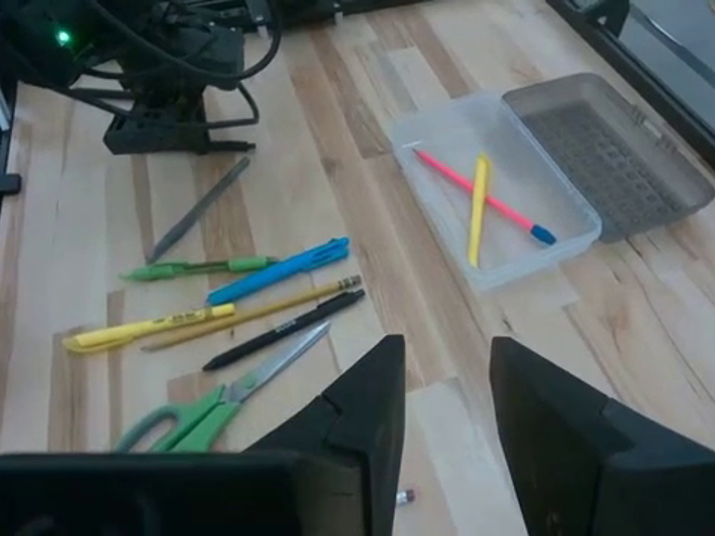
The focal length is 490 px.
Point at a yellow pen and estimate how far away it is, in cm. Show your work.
Position in the image: (109, 337)
Endpoints: (67, 348), (233, 306)
Span in pixels = √((233 − 67)² + (348 − 306)²) = 171 px
Physical span ≈ 13.6 cm
Distance = focal length × physical span ÷ span in pixels = 490 × 13.6 ÷ 171 = 39.0 cm
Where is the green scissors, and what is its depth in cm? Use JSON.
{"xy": [201, 417], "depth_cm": 36.3}
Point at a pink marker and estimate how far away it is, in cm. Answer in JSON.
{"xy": [499, 206], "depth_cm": 47.6}
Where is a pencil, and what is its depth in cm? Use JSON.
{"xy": [182, 335], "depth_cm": 40.4}
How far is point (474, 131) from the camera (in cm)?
54.9
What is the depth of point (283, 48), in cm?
64.5
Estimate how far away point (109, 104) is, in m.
0.453
